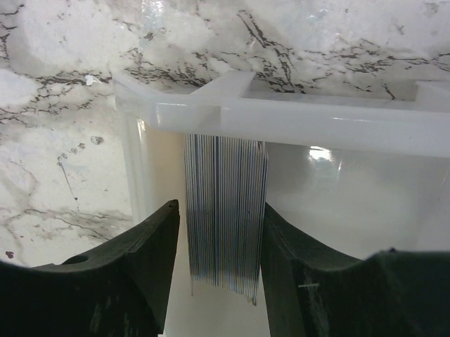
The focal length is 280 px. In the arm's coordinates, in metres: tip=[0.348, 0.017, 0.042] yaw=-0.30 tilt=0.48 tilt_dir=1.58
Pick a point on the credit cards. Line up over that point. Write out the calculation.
Credit cards: pixel (225, 176)
Going straight down, the gripper lands at: (216, 206)
Error right in the picture: about 0.010 m
Error up in the picture: about 0.028 m
Picture right, in the arm's axes = (cos(yaw), sin(yaw)) = (cos(-0.30), sin(-0.30)) = (0.955, -0.296)
Picture up, in the arm's axes = (-sin(yaw), cos(yaw)) = (0.296, 0.955)
Move = error right * picture right + error up * picture up = 0.010 * (0.955, -0.296) + 0.028 * (0.296, 0.955) = (0.018, 0.024) m
Goal = tip + move = (0.348, 0.017) + (0.018, 0.024) = (0.366, 0.041) m
Length of the move = sqrt(0.018^2 + 0.024^2) = 0.030 m
Lined up to begin with (within 0.02 m)? 0.030 >= 0.02, so no
